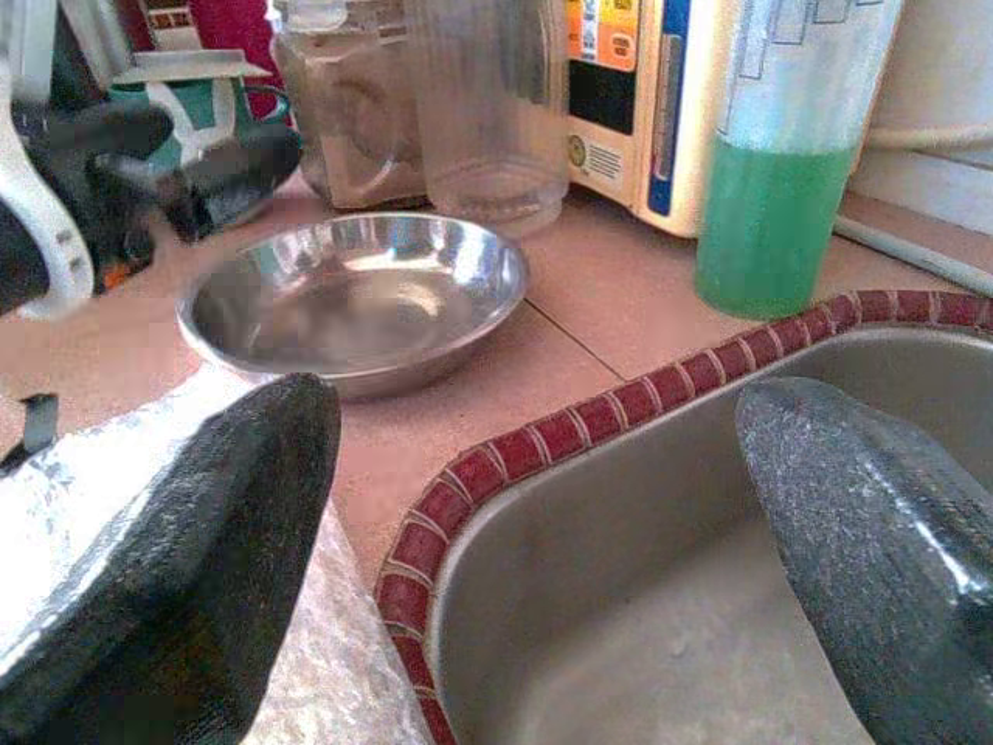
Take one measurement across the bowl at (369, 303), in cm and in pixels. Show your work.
True span ~ 15.3 cm
Edges: (183, 327), (525, 284)
Span in the image = sqrt((525 - 183)**2 + (327 - 284)**2) = 345 px
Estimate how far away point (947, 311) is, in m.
0.315
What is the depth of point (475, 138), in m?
0.390
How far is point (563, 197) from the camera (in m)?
0.446
